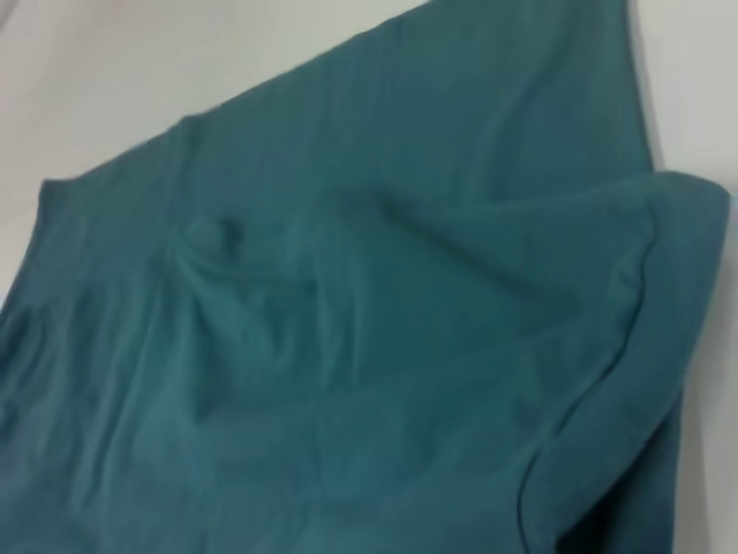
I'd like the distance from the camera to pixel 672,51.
Depth: 34.9 cm.
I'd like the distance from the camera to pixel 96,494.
Depth: 41.8 cm.
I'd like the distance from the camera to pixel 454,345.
Depth: 32.2 cm.
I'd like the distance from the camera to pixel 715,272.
Depth: 27.4 cm.
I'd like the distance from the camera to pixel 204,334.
Depth: 42.5 cm.
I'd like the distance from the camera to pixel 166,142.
Depth: 58.8 cm.
